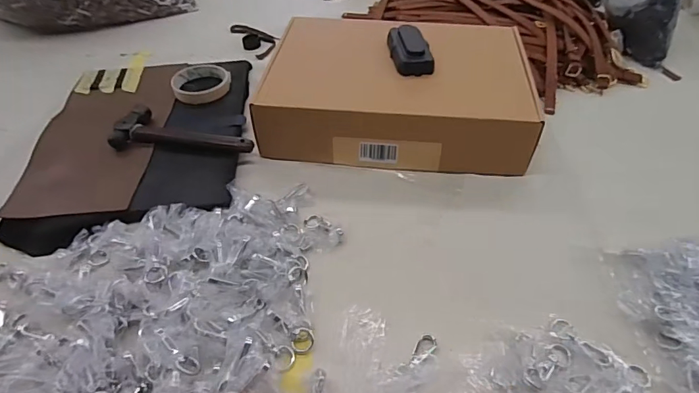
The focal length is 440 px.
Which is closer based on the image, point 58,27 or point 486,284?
point 486,284

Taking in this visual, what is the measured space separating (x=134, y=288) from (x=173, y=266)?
0.041 metres

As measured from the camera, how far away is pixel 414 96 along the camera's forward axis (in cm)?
57.3

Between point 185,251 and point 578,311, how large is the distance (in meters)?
0.405

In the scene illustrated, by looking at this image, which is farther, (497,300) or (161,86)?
(161,86)

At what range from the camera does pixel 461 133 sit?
0.554 m

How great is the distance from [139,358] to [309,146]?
313 millimetres

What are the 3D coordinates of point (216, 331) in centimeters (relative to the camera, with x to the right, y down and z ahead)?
(-12.1, 12.3, 39.8)

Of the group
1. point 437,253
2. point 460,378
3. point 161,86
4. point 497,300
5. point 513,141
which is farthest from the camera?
point 161,86

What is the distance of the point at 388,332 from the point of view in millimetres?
428

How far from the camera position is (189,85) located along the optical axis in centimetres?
71.3

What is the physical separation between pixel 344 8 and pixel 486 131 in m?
0.563

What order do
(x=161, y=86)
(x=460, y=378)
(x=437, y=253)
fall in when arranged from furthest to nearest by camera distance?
(x=161, y=86)
(x=437, y=253)
(x=460, y=378)

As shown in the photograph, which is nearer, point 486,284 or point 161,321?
point 161,321

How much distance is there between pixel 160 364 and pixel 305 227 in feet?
0.669

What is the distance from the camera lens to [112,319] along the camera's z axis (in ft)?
1.360

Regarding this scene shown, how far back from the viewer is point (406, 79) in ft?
1.945

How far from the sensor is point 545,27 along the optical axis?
0.785 metres

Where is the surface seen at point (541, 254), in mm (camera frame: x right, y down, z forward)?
(212, 63, 481)

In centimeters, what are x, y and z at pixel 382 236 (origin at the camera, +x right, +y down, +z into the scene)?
(3.9, 4.7, 51.5)

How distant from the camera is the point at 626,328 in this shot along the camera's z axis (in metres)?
0.424

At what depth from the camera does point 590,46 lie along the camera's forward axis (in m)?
0.752

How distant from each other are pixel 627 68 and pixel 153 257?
815 mm
